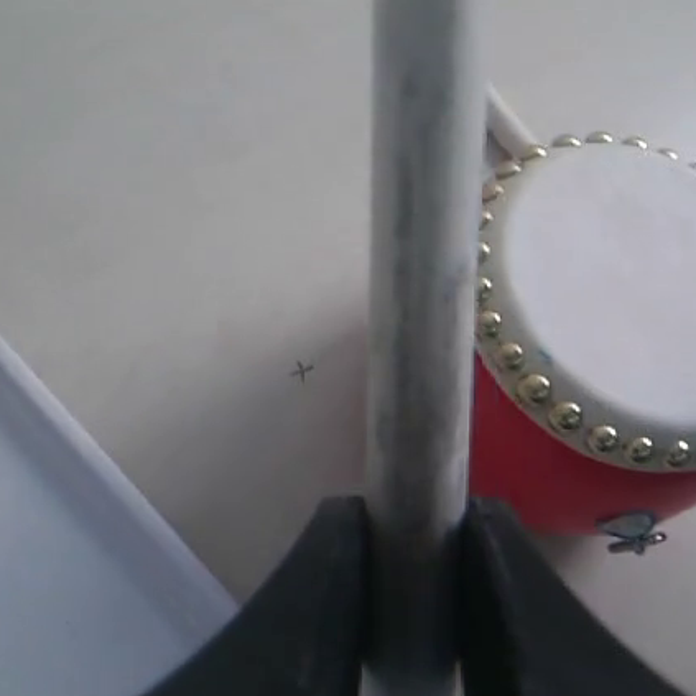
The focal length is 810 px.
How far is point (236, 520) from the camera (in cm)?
29.4
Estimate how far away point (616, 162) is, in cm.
27.5
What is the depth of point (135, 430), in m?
0.298
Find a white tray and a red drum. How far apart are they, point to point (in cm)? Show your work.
White tray: at (48, 596), depth: about 26.6 cm
Red drum: at (644, 333), depth: about 24.5 cm
Offset in the image plane: about 20.7 cm
Depth offset = 26.6 - 24.5 = 2.1 cm
Distance = sqrt(offset in the image plane^2 + depth offset^2) = sqrt(20.7^2 + 2.1^2) = 20.8 cm
